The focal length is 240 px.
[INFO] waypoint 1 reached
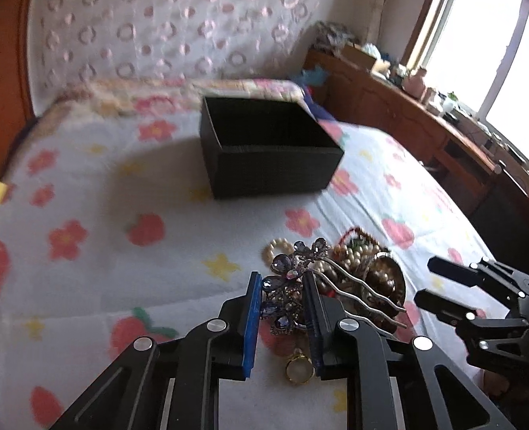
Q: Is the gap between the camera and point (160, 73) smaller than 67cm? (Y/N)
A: N
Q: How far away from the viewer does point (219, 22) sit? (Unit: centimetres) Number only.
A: 144.3
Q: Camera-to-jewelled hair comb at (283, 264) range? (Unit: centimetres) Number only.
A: 14.3
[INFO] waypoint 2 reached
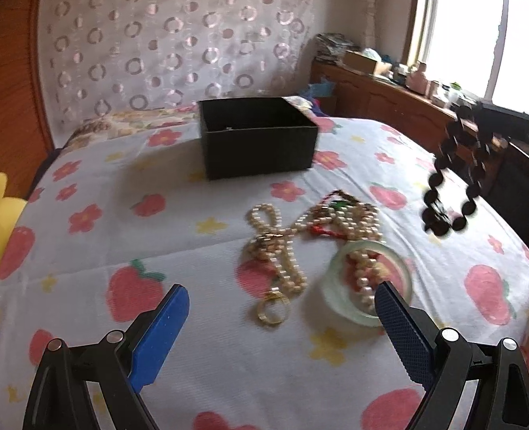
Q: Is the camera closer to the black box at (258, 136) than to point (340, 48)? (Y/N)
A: Y
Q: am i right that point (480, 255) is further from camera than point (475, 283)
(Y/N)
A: Y
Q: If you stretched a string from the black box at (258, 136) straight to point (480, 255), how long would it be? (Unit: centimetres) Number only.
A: 28.7
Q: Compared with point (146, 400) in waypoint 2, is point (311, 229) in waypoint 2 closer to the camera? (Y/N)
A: N
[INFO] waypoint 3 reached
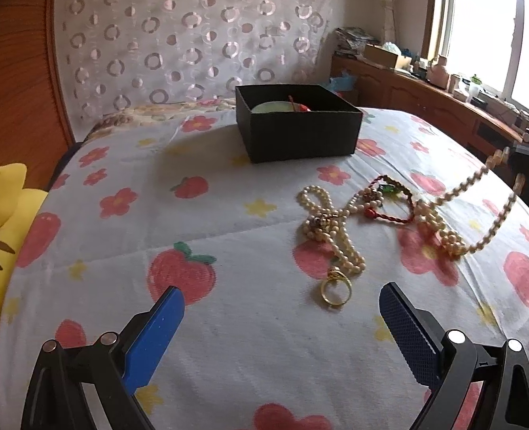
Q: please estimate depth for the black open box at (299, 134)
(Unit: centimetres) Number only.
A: 24.1
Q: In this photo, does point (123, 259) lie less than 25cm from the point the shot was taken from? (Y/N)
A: Y
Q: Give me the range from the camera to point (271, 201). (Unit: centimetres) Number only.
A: 21.0
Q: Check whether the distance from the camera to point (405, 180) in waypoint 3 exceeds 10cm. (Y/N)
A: Y
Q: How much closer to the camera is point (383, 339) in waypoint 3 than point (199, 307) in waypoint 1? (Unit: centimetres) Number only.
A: 3.6
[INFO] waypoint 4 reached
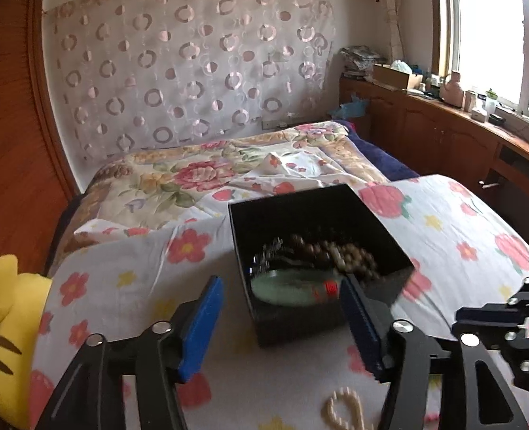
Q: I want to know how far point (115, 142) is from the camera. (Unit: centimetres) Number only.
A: 166.6
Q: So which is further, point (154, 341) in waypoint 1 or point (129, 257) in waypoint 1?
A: point (129, 257) in waypoint 1
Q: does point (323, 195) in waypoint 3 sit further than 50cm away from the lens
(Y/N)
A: N
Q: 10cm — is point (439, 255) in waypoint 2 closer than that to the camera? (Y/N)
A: N
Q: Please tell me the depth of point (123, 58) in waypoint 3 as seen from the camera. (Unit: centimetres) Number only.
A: 139.4
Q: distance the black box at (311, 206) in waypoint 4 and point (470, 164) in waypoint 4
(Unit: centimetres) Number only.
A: 131.2
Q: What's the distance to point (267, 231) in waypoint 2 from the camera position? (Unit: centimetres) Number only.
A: 20.3
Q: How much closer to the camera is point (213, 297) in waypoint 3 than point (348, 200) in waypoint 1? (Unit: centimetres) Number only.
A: 12.7
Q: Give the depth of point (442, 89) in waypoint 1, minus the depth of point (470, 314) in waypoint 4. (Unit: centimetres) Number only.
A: 120.3
